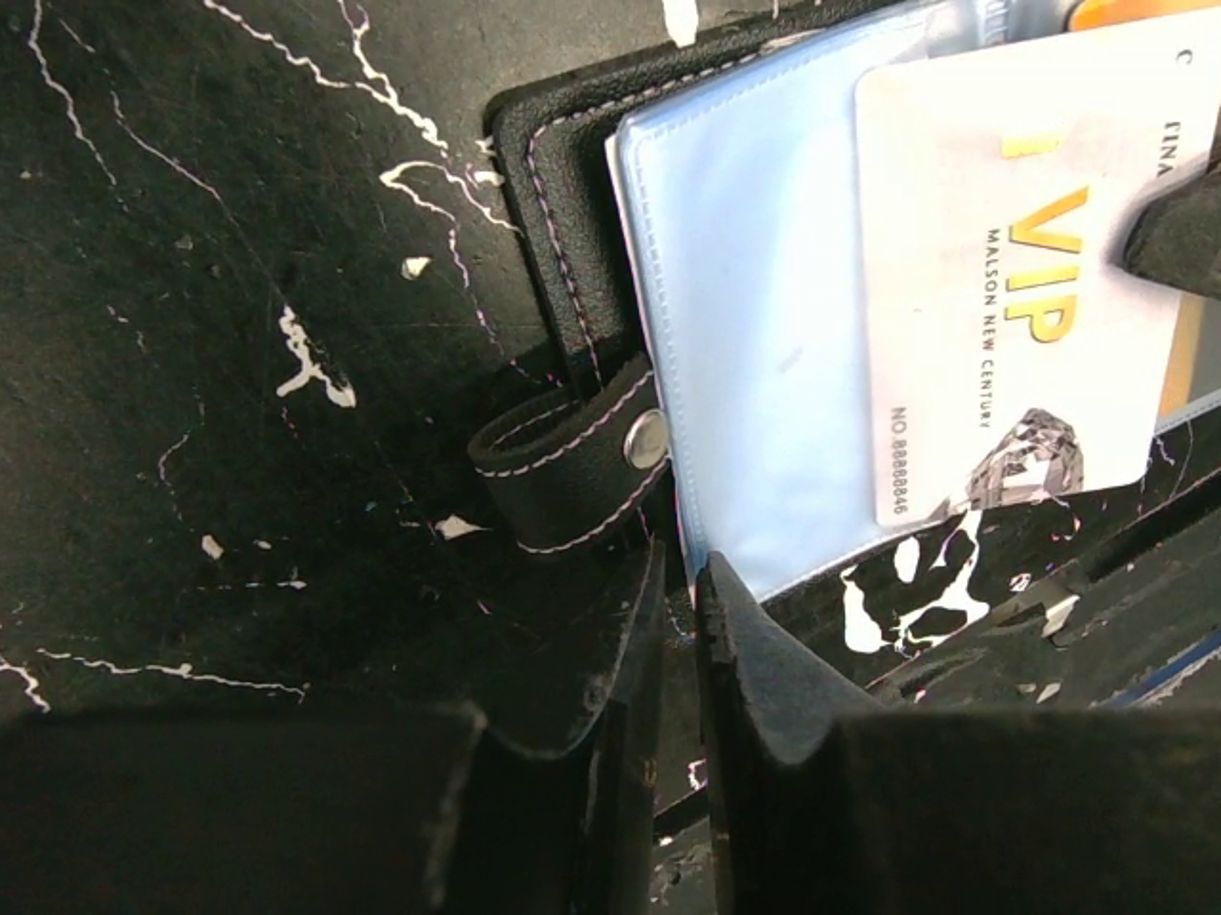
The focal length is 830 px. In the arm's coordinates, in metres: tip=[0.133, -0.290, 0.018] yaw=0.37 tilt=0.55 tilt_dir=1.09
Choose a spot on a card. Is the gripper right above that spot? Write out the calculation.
Card: at (1027, 138)
Going straight down, the gripper lands at: (665, 549)
Gap right in the image ≈ 0.053 m
Gap up in the image ≈ 0.072 m
Image right, in the arm's axes = (cos(yaw), sin(yaw)) = (cos(0.37), sin(0.37)) = (0.932, 0.362)
Image up, in the arm's axes = (-sin(yaw), cos(yaw)) = (-0.362, 0.932)
Move = gap right · image right + gap up · image up = 0.053 · (0.932, 0.362) + 0.072 · (-0.362, 0.932) = (0.023, 0.086) m
Target = tip + move = (0.133, -0.290) + (0.023, 0.086) = (0.156, -0.204) m
Distance to move = √(0.023² + 0.086²) = 0.089 m
Lined up (within 0.02 m)? 0.089 ≥ 0.02, so no
